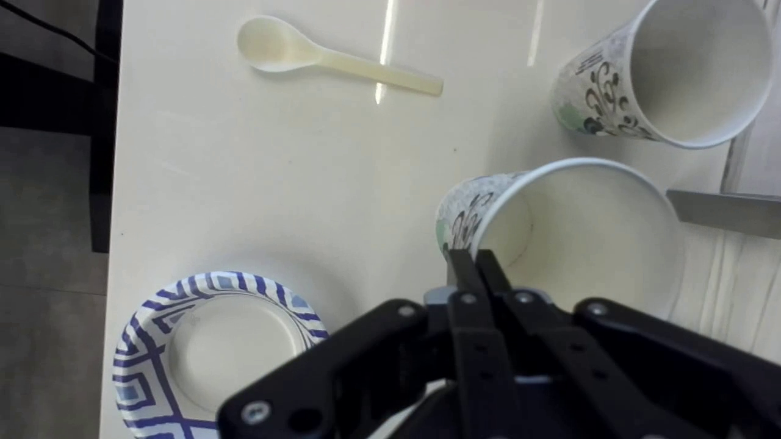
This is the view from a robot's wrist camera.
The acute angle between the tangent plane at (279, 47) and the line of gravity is 89°.
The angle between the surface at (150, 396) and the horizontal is 64°.
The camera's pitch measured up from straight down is 11°.
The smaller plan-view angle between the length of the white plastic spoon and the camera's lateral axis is 13°.
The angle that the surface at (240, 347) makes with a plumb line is 87°.
